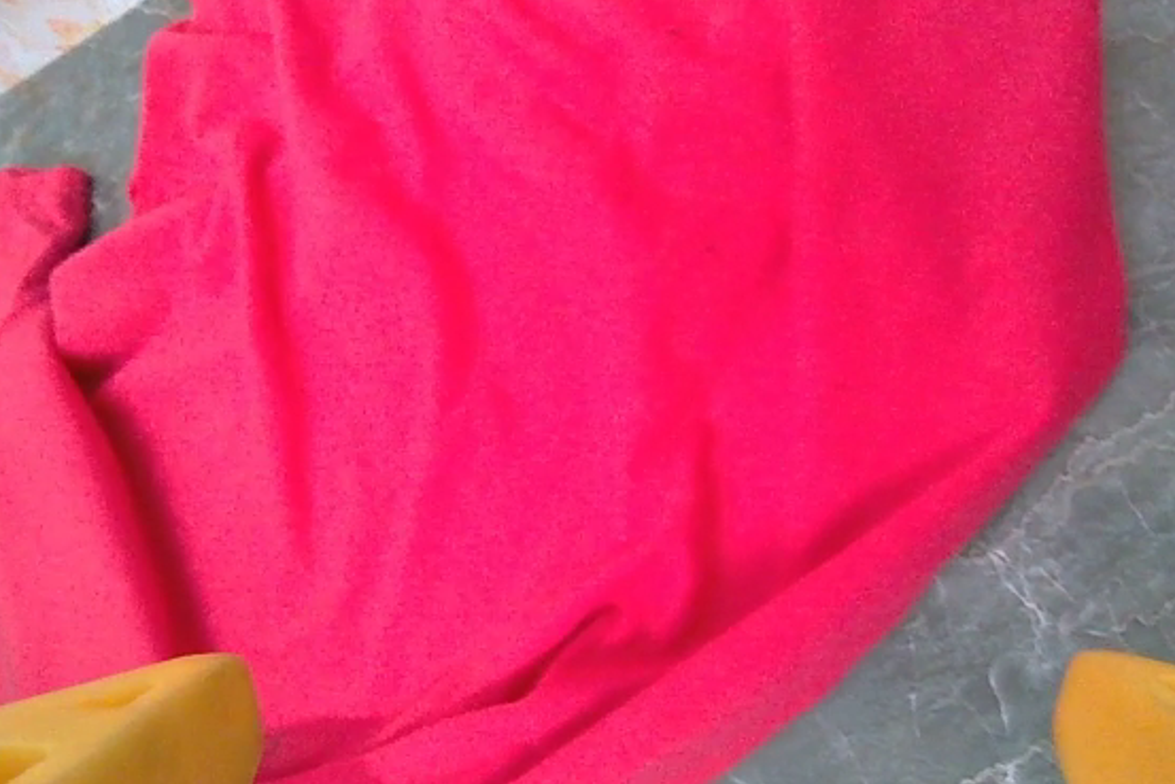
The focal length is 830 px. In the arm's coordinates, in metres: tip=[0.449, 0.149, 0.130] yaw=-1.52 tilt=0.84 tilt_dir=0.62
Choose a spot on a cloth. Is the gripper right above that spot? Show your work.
Cloth: pixel (608, 277)
Where the gripper would land: (902, 633)
Error right in the picture ~ -0.075 m
Error up in the picture ~ 0.096 m
Picture right, in the arm's axes = (cos(yaw), sin(yaw)) = (cos(-1.52), sin(-1.52)) = (0.051, -0.999)
Picture up, in the arm's axes = (-sin(yaw), cos(yaw)) = (0.999, 0.051)
Move = error right * picture right + error up * picture up = -0.075 * (0.051, -0.999) + 0.096 * (0.999, 0.051) = (0.092, 0.080) m
Target = tip + move = (0.449, 0.149) + (0.092, 0.080) = (0.541, 0.229) m
Distance to move = sqrt(0.092**2 + 0.080**2) = 0.122 m
Lined up (within 0.02 m)? 0.122 >= 0.02, so no
